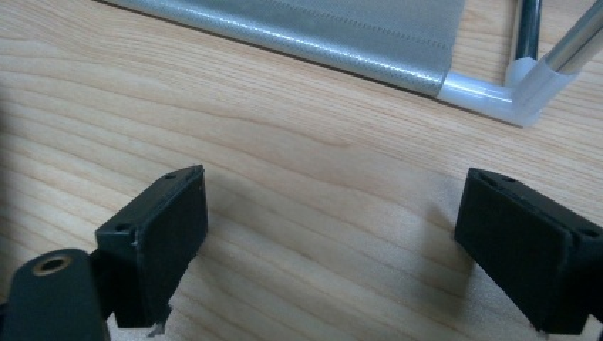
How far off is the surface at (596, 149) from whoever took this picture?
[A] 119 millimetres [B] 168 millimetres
A
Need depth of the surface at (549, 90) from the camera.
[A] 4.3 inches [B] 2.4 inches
A
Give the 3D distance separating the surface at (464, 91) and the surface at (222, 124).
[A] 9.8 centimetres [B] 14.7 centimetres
A
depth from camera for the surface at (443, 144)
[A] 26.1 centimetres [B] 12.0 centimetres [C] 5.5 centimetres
B
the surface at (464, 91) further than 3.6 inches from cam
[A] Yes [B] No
A
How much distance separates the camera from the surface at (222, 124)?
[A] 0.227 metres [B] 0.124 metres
B
